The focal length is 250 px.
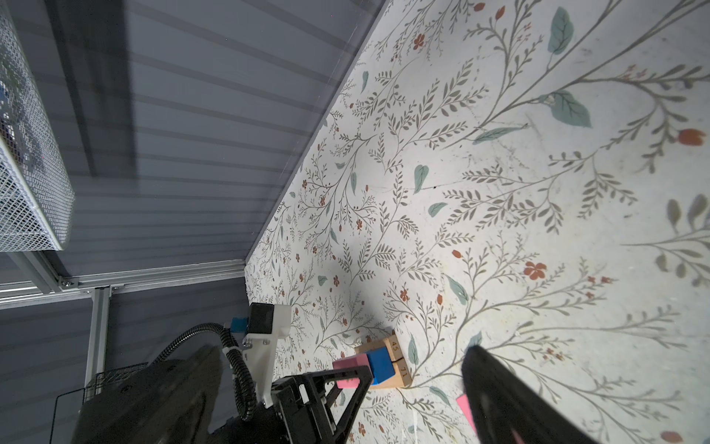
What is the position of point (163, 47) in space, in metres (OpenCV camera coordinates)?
(-0.223, -0.198, 0.310)

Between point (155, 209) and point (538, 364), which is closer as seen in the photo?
point (538, 364)

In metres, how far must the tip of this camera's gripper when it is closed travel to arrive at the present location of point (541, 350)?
0.190

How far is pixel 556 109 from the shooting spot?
0.185 m

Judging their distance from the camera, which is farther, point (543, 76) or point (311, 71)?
point (311, 71)

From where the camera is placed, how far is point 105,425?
14.4cm

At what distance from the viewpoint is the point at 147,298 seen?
741mm

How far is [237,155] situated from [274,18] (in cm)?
24.9

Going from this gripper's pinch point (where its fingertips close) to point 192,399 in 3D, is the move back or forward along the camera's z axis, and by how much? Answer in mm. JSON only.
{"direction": "back", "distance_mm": 17}

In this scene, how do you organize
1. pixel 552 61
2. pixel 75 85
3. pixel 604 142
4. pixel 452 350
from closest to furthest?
pixel 604 142 → pixel 552 61 → pixel 452 350 → pixel 75 85

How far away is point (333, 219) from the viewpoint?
422 mm

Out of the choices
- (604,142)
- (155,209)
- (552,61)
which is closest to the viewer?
(604,142)

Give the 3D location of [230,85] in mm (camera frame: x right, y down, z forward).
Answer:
(-171, -186, 378)

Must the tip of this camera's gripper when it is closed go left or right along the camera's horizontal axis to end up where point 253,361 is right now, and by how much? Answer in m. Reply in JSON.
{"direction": "left", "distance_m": 0.089}

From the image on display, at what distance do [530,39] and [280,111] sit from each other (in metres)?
0.364

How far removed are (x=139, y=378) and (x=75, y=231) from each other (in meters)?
0.536

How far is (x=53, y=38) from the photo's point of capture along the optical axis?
0.271 metres

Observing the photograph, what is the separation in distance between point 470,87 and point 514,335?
0.691 feet

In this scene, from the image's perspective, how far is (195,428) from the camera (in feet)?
0.261

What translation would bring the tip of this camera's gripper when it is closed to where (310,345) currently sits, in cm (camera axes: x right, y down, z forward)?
(-6.1, 18.6, 39.3)

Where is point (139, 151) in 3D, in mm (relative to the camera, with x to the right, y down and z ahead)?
(-342, -103, 418)

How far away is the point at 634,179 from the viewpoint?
0.155m

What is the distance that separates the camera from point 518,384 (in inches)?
2.81

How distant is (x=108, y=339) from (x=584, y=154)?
0.985 m

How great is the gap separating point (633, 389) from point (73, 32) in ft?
1.876

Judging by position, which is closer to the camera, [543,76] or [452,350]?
[543,76]

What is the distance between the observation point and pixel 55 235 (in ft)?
1.079
